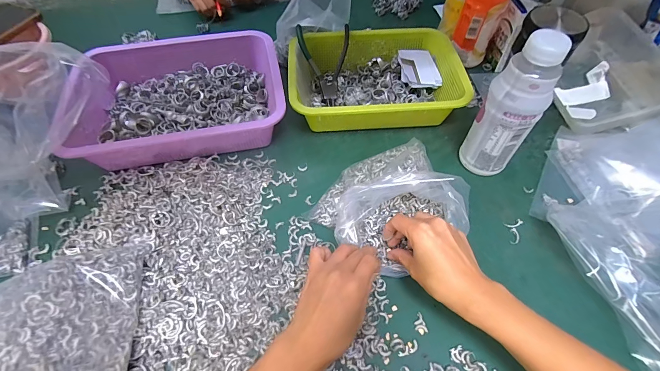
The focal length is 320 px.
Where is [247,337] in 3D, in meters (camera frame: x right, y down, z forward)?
(-0.088, 0.162, 0.345)

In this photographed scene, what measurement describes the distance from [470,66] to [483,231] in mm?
355

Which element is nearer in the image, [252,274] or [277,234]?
[252,274]

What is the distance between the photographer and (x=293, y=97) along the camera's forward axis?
18.24 inches

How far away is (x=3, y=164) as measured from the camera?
35.1 centimetres

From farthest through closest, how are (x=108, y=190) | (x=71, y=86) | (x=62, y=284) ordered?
1. (x=108, y=190)
2. (x=71, y=86)
3. (x=62, y=284)

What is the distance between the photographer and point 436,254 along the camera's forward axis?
0.31m

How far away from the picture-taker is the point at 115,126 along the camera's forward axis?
1.555ft

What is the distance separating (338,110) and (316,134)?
62 millimetres

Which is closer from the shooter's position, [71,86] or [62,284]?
[62,284]

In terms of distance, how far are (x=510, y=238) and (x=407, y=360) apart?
0.671 feet

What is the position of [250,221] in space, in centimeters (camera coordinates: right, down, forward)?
(-10.5, 4.7, 42.5)

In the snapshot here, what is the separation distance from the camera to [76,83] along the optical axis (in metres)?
0.40

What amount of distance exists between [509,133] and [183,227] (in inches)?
16.86

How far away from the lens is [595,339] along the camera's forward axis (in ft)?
1.15

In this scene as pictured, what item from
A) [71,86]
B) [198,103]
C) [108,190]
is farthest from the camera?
[198,103]

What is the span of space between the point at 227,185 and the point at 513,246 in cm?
38.0

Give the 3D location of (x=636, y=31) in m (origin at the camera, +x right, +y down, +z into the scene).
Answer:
(0.503, -0.253, 0.531)

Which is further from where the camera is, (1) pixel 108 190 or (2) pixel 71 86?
(1) pixel 108 190

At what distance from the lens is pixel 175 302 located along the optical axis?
1.142ft

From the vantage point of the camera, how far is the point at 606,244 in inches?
15.68

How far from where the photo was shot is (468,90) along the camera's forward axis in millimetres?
470

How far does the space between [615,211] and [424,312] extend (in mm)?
293
